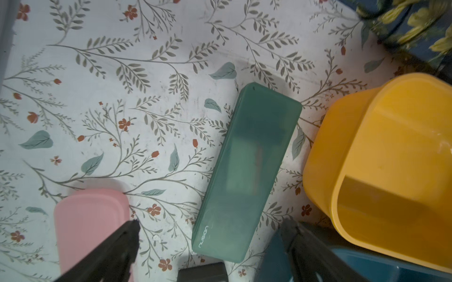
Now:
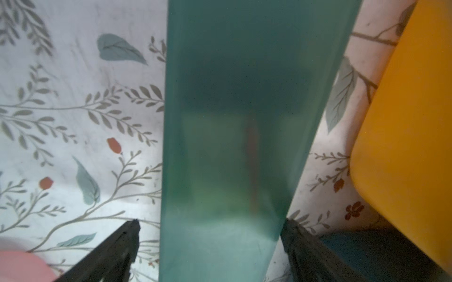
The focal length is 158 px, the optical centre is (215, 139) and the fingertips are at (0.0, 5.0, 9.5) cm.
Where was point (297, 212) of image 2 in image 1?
[275, 203]
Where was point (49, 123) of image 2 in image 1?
[171, 126]
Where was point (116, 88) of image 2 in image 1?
[205, 118]
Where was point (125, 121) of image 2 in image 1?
[204, 133]
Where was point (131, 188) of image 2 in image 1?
[194, 167]
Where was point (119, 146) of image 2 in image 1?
[197, 143]
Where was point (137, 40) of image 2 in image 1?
[220, 103]
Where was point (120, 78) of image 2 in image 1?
[209, 115]
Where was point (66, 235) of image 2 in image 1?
[149, 187]
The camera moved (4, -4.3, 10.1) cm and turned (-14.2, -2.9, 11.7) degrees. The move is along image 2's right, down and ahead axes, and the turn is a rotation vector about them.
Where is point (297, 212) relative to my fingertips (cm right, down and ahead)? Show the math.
Same point in image 1: (275, 203)
Lens distortion: small
Corrected for the turn = (275, 203) rotated by (14.2, 2.9, -11.7) degrees = (288, 148)
Shift in y = 148 - 212 = -64 px
Pixels from centre = 148 - 139 = 9 px
Depth = (focal length · move down - pixels from centre · move ahead) / shift = (158 · (-4.3) - 9 · 10.1) / (-64) = (-679.4 - 90.9) / (-64) = -770.3 / (-64) = 12.0 cm
Right of the camera ≈ 6.3 cm
Down from the camera ≈ 5.2 cm
From the fingertips = (right, down, depth) - fingertips = (6.3, 5.2, 12.0) - (0.0, 5.0, 9.5) = (6.3, 0.2, 2.5) cm
Between the fingers? no
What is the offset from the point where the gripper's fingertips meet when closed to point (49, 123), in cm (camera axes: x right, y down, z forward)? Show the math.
Same point in image 1: (171, 126)
Lens distortion: small
Corrected for the turn = (171, 126) rotated by (14.2, 2.9, -11.7) degrees = (172, 95)
Shift in x = 172 - 49 = 123 px
Pixels from centre = 172 - 215 = -43 px
Depth = (focal length · move right - pixels from centre · move ahead) / shift = (158 · 4 - (-43) · 10.1) / 123 = (632 - (-434.3)) / 123 = 1066.3 / 123 = 8.7 cm
Right of the camera = (x - centre x) · depth / focal length = (49 - 215) · 8.7 / 158 = -9.1 cm
Down from the camera = (y - centre y) · depth / focal length = (123 - 139) · 8.7 / 158 = -0.9 cm
From the fingertips = (right, down, depth) - fingertips = (-9.1, -0.9, 8.7) - (0.0, 5.0, 9.5) = (-9.1, -5.9, -0.8) cm
Between the fingers? no
